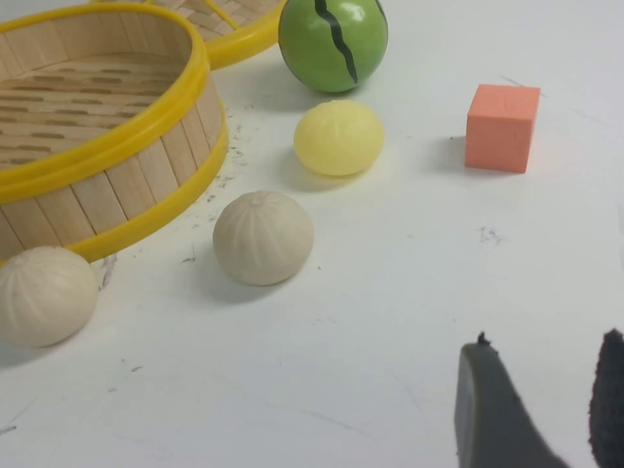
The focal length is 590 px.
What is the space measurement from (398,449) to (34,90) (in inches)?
14.58

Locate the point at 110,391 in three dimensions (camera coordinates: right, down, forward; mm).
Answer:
(-91, 71, 264)

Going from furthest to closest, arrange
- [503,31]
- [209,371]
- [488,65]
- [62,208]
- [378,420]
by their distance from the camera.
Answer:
[503,31], [488,65], [62,208], [209,371], [378,420]

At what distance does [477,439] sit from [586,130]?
1.044ft

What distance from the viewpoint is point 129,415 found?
0.833 feet

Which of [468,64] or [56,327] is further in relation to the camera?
[468,64]

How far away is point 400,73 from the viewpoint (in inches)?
17.24

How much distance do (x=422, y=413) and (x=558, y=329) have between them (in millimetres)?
72

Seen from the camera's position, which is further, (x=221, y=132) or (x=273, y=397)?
(x=221, y=132)

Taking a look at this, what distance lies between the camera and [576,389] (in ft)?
0.766

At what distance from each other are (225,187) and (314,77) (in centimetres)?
10.2

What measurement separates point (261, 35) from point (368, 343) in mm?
315

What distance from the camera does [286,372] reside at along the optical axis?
25.9cm

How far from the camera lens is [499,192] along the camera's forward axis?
0.326 meters

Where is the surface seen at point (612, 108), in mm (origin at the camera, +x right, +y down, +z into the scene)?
(185, -77, 366)

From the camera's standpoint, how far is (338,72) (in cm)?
39.7

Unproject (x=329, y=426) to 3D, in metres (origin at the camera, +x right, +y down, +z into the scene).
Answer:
(0.007, 0.078, 0.237)

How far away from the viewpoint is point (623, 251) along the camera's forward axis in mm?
282

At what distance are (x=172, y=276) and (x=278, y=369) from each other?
3.47 inches

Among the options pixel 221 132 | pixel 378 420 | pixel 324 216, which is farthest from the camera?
pixel 221 132

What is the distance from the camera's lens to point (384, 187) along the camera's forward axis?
1.125ft

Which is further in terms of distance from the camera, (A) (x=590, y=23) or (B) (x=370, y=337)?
(A) (x=590, y=23)

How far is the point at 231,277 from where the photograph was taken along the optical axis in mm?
307
